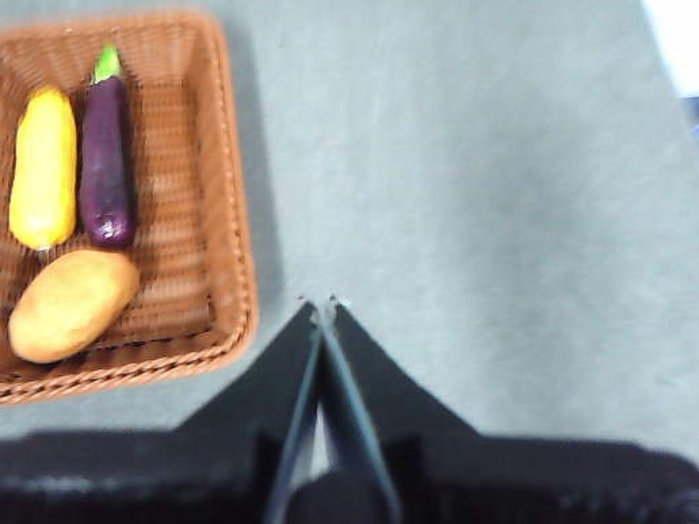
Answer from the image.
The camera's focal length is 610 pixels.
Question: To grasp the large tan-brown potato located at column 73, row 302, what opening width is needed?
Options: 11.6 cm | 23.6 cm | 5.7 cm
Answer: 5.7 cm

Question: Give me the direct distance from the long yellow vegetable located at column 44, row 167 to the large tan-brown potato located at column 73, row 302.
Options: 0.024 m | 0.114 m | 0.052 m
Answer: 0.114 m

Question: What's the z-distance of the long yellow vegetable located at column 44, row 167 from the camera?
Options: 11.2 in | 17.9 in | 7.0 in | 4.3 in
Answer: 17.9 in

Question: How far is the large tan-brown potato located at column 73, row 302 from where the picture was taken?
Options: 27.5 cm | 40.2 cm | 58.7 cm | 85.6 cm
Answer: 40.2 cm

